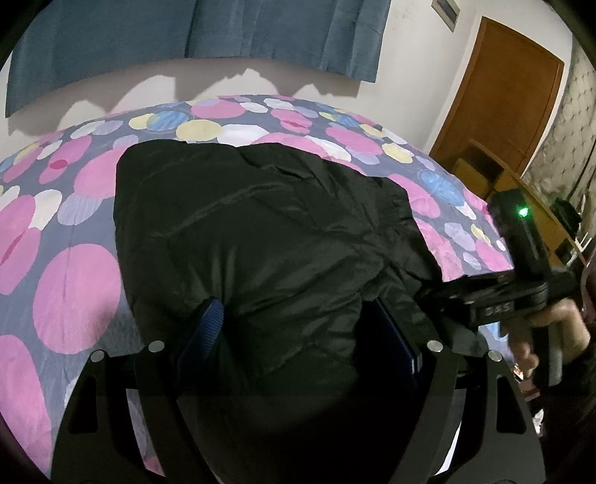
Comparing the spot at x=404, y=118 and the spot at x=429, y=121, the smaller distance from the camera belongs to the spot at x=404, y=118.
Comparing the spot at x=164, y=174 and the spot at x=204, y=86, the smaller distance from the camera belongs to the spot at x=164, y=174.
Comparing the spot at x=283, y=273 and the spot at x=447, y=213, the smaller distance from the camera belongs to the spot at x=283, y=273.
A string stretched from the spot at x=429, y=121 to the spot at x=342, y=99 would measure 115 centimetres.
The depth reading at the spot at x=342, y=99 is 97 centimetres.
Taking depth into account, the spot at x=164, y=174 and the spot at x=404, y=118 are 169 centimetres apart.
